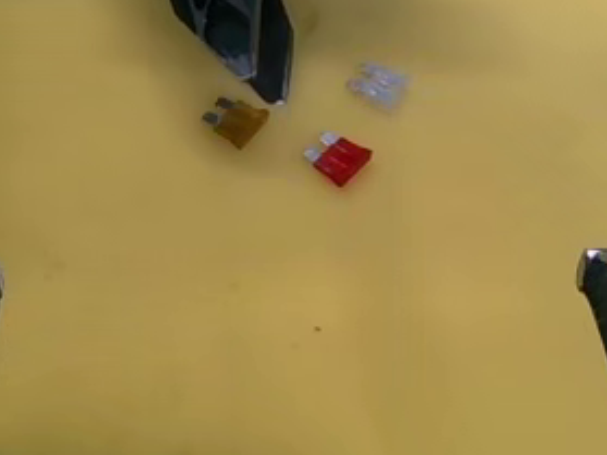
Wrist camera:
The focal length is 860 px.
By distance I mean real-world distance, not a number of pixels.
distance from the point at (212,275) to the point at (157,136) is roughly two inches
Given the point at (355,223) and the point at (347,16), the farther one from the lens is the point at (347,16).
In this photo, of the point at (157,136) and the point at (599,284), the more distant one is the point at (157,136).
